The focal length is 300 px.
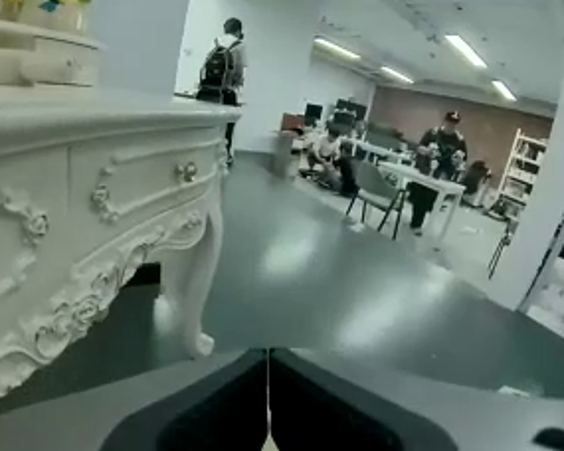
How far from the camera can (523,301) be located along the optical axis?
1767mm

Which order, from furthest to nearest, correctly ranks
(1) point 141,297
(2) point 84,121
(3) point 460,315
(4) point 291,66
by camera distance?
(4) point 291,66 → (3) point 460,315 → (1) point 141,297 → (2) point 84,121

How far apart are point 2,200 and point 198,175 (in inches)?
13.10

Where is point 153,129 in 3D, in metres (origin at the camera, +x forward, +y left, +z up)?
(0.302, 0.141, 0.105)

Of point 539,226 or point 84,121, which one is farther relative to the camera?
point 539,226

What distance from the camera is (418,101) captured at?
541.3 cm

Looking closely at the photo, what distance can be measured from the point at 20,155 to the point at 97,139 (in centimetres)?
8.5

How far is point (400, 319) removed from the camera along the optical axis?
1.394m

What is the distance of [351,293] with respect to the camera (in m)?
1.525

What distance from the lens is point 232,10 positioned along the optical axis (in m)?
3.128

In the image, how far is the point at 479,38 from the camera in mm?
3459

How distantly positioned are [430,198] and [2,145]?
3.821 m

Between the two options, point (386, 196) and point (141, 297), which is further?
point (386, 196)

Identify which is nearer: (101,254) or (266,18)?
(101,254)

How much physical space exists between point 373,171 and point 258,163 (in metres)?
1.981

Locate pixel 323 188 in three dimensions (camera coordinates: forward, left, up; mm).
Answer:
(4418, -619, 542)

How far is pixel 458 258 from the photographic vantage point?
3.101 m

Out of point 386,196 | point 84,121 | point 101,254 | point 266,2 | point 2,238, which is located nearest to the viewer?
point 2,238

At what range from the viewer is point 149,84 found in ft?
2.503

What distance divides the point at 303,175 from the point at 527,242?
139.47 inches

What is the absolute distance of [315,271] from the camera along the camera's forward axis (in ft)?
5.415

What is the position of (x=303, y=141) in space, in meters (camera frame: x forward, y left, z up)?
(4.494, -0.341, 1.291)

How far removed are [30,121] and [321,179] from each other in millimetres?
4637
